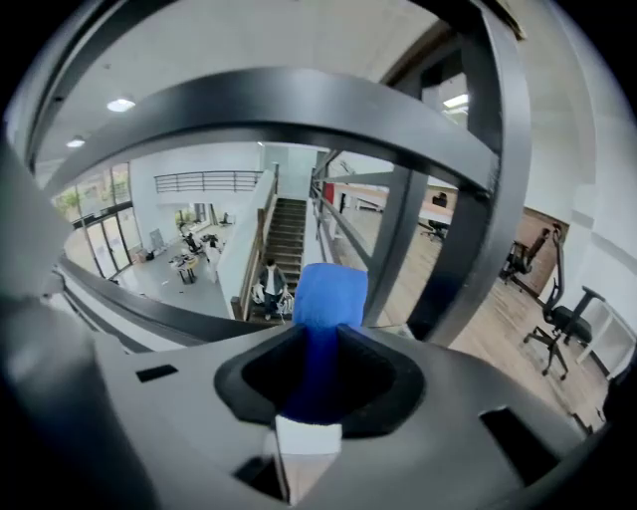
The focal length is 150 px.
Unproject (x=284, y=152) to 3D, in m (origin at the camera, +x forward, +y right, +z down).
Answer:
(6.450, -1.741, -4.687)

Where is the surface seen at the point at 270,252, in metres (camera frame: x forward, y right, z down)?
(4.427, -1.514, 0.083)

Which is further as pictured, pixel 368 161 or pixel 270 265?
pixel 368 161

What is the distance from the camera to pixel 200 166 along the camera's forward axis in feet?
16.36

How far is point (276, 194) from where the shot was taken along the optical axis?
557.2 cm

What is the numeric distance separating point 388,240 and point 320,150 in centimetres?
795.3

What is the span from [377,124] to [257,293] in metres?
3.70

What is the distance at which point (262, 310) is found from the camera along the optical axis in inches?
139.88

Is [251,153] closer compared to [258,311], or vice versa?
[258,311]

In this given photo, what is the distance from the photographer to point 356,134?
17.5 centimetres

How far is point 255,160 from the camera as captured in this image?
543.5 centimetres

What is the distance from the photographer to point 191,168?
4.92 meters

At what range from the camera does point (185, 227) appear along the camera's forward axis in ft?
24.14

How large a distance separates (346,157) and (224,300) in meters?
6.75

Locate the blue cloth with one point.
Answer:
(326, 299)

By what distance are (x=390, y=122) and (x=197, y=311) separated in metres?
5.26

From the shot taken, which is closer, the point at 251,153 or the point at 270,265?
the point at 270,265

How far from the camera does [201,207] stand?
9.32m
